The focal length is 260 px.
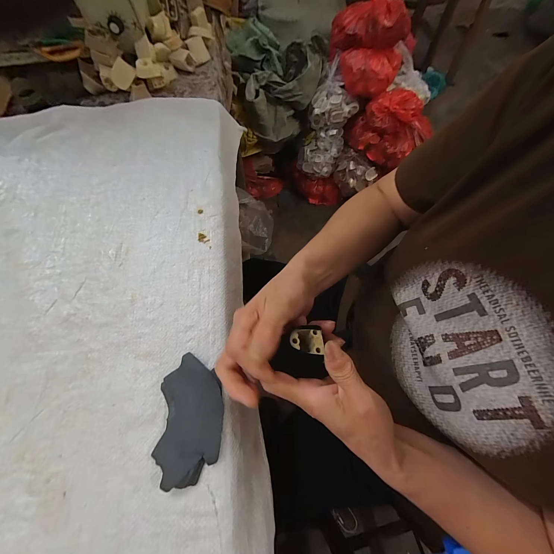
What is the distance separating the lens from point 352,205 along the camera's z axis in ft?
1.068

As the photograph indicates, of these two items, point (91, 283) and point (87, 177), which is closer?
point (91, 283)

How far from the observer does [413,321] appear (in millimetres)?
249

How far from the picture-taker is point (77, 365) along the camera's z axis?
336 mm

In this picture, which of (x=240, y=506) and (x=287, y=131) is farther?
(x=287, y=131)

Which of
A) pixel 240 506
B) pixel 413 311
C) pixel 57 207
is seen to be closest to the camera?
pixel 413 311

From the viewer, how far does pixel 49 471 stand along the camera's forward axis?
0.292 m

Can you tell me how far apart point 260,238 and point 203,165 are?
567 millimetres

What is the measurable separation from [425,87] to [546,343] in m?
1.333

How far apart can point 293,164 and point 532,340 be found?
1.248m

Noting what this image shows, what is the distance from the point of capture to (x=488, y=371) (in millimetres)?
194

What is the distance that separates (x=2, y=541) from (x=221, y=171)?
1.759ft

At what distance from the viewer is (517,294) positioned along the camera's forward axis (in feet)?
0.626

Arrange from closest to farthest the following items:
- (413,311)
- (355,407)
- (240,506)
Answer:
(355,407), (413,311), (240,506)

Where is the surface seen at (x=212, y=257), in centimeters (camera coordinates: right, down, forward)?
(-9.8, -3.0, 39.1)

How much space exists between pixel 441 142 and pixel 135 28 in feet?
2.003

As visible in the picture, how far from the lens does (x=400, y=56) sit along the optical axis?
3.335 feet

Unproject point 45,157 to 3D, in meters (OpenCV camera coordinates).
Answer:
(-0.432, -0.223, 0.479)

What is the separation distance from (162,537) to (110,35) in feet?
2.618

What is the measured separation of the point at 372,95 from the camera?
1024 mm

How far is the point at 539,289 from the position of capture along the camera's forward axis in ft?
0.594

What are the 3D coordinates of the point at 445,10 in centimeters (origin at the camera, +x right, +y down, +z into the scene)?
(110.6, -174.9, 168.3)

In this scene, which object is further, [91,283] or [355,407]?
[91,283]
